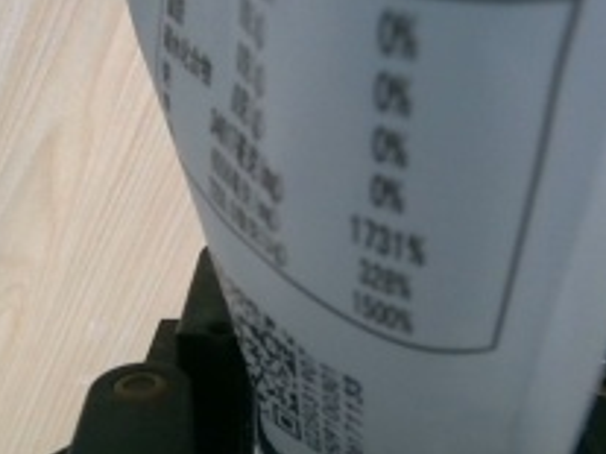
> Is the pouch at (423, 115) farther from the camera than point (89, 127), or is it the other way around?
Point (89, 127).
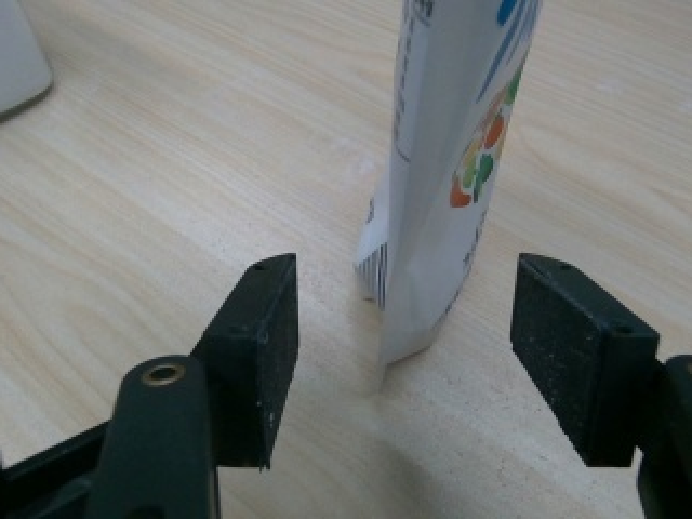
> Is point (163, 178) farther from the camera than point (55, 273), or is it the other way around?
Point (163, 178).
